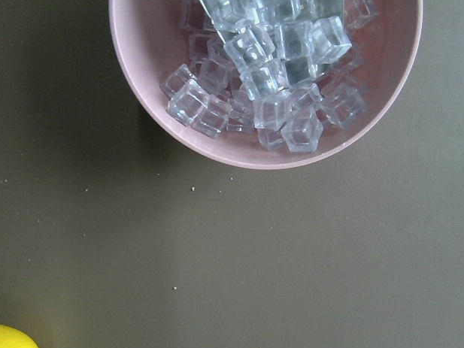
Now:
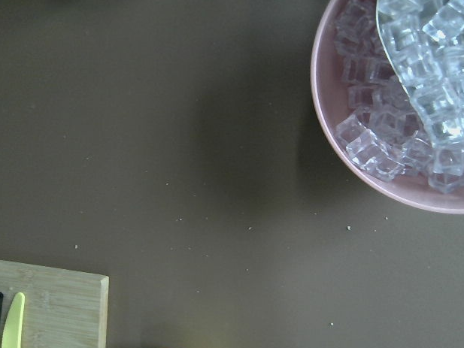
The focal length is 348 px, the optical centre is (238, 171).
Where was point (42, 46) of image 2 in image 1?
out of view
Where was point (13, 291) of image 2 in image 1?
out of view
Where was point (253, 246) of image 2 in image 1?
[91, 210]
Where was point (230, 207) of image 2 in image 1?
[64, 167]
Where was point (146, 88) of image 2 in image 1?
out of view
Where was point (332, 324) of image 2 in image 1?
[175, 288]
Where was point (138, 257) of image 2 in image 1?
out of view
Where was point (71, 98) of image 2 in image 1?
out of view
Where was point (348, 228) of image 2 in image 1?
[192, 189]
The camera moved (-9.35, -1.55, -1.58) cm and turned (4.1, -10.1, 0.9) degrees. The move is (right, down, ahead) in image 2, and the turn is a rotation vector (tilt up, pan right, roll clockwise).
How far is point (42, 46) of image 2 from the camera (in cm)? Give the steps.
Same point in image 1: out of view, so can't triangulate
Depth ≈ 37.9 cm
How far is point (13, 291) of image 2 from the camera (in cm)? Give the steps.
Same point in image 1: out of view, so can't triangulate
Depth ≈ 37.5 cm
